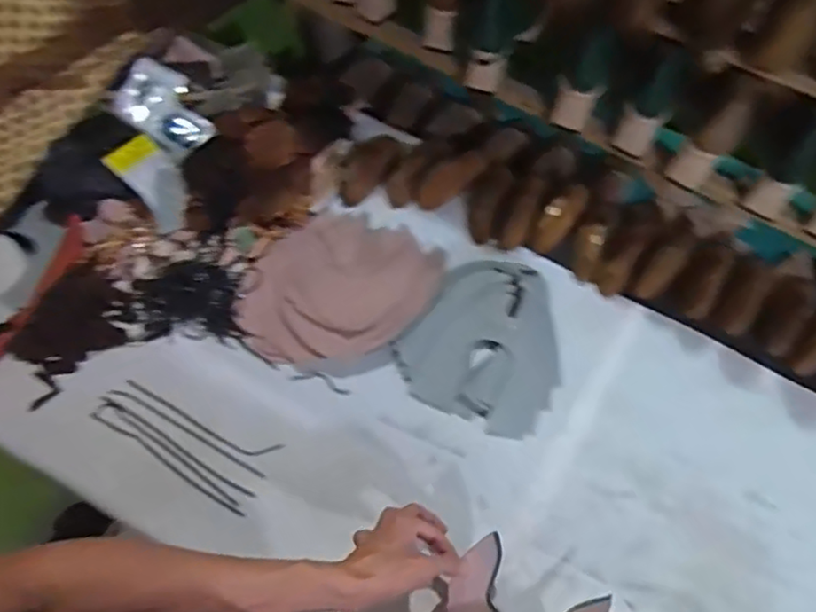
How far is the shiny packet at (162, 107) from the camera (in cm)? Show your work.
Edges: (126, 73), (214, 135)
Actual span ~ 16.2 cm
Span in the image = sqrt((214 - 126)**2 + (135 - 73)**2) = 108 px
Focal length ~ 620 px
Depth = focal length * actual span / span in the image = 620 * 16.2 / 108 = 93.0 cm
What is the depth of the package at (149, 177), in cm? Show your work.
Edges: (116, 147), (184, 224)
Actual span ~ 14.5 cm
Span in the image = sqrt((184 - 116)**2 + (224 - 147)**2) = 103 px
Depth = focal length * actual span / span in the image = 620 * 14.5 / 103 = 87.3 cm
